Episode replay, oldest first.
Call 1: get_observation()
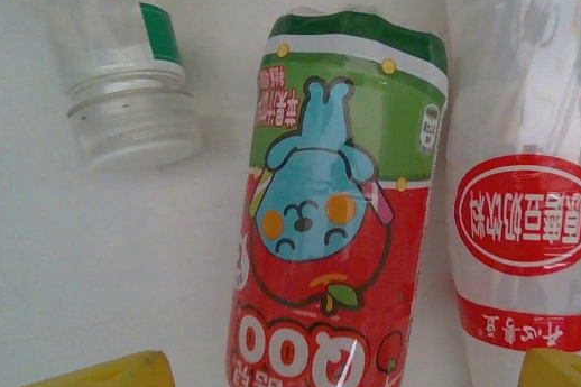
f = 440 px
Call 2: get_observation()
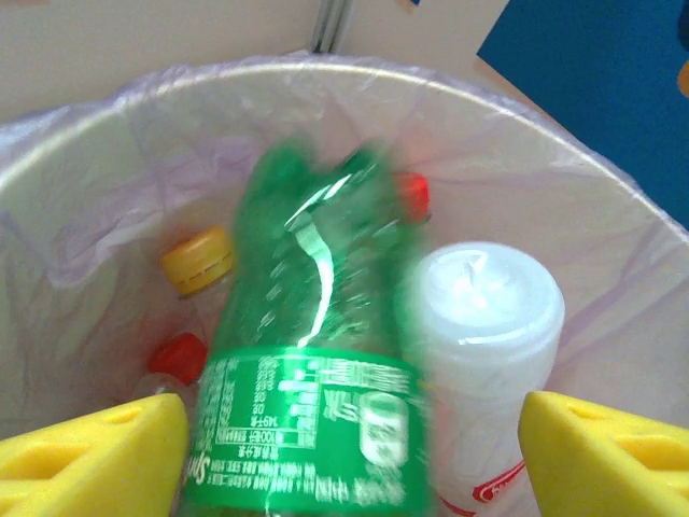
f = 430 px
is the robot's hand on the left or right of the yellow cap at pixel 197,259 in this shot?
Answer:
Right
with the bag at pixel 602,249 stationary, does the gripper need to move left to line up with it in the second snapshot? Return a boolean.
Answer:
False
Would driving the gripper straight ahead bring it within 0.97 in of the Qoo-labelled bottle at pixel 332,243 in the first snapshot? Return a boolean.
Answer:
True
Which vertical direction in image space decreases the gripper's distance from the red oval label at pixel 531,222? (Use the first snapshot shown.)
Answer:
Up
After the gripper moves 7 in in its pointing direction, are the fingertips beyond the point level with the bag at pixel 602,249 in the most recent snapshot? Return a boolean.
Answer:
True
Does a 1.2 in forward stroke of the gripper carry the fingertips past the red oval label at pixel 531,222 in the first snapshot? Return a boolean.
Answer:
False
